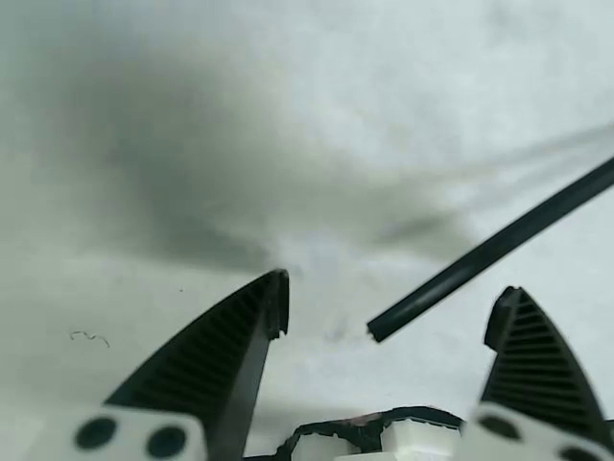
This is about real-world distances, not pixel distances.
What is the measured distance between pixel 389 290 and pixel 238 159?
91 mm

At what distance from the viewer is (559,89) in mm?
124

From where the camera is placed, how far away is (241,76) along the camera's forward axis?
126mm

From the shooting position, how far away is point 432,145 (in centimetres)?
13.9

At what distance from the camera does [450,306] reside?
7.83 inches

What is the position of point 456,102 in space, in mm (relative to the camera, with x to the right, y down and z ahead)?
(45, -36, 128)

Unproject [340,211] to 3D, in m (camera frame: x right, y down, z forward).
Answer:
(0.014, -0.005, 0.161)

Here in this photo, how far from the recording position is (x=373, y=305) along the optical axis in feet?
0.659

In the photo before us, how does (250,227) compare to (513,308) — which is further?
(250,227)

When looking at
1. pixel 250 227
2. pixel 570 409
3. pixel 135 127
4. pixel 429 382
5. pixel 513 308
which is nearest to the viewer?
pixel 570 409

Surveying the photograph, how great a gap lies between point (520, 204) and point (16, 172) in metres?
0.178

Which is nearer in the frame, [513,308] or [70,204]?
[513,308]

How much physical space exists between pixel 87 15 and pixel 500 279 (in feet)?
0.574

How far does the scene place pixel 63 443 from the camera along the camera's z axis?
7.1 cm

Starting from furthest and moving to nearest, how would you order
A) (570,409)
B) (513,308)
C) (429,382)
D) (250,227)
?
(429,382) > (250,227) > (513,308) > (570,409)

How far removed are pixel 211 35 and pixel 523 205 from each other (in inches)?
4.61

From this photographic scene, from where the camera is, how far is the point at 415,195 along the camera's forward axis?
0.505 feet

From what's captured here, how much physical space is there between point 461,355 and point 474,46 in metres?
0.166

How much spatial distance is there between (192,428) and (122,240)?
0.120 metres

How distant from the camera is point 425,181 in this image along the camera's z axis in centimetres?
14.9

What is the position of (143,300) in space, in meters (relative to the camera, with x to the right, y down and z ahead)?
(-0.074, 0.036, 0.205)

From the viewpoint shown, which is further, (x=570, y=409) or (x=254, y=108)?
(x=254, y=108)

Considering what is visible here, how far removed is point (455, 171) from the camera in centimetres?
14.6
